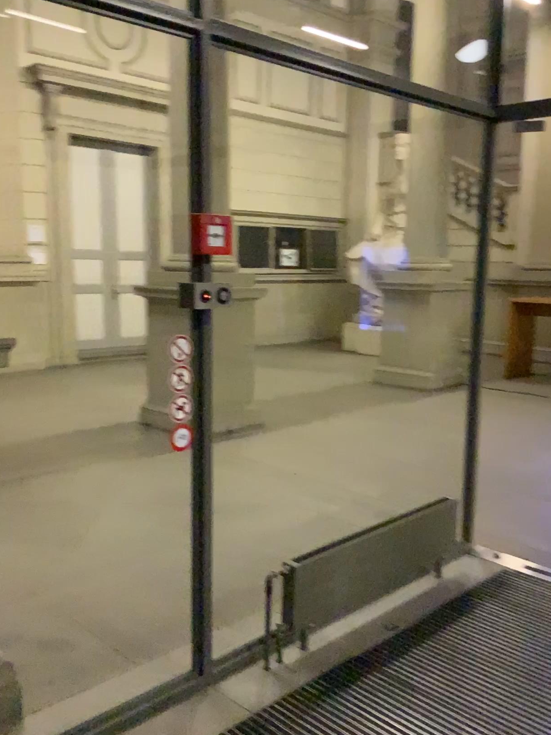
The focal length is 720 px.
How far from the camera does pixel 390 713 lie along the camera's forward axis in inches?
99.7

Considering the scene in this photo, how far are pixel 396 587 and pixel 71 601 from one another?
1.51 m

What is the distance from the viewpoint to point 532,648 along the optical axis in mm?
2965

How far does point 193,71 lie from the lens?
2397 millimetres

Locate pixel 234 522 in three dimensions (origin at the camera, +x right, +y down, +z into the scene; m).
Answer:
(-0.25, 0.93, 4.32)

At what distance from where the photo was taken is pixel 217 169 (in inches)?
98.3

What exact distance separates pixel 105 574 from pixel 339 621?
124 cm

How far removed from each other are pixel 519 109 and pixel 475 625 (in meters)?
2.49

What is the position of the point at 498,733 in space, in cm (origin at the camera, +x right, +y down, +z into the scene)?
(76, 124, 242)

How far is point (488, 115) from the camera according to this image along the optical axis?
3591 mm

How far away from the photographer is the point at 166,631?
306 cm

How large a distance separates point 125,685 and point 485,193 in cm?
284

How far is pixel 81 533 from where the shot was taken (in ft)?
13.6

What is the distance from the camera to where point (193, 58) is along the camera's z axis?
238 cm

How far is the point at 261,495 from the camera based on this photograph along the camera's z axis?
4774 millimetres

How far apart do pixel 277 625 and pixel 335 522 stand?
1767 millimetres

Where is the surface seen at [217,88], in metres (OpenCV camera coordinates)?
(-0.20, -0.94, 2.44)
